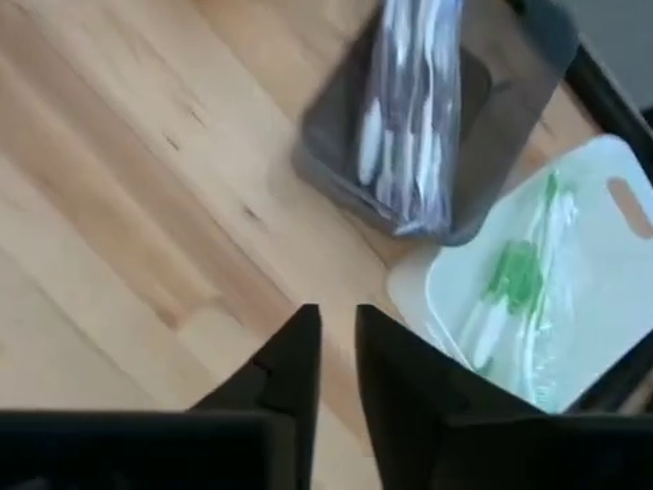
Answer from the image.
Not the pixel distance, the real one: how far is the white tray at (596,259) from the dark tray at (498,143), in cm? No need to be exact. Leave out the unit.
13
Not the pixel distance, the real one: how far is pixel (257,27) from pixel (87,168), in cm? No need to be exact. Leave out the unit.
17
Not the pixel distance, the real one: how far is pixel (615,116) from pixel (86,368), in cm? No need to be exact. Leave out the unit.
49
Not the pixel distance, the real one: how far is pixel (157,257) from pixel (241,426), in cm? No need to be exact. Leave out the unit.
31
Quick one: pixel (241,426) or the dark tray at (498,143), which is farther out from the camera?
dark tray at (498,143)
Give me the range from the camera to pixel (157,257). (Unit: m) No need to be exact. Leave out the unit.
0.32
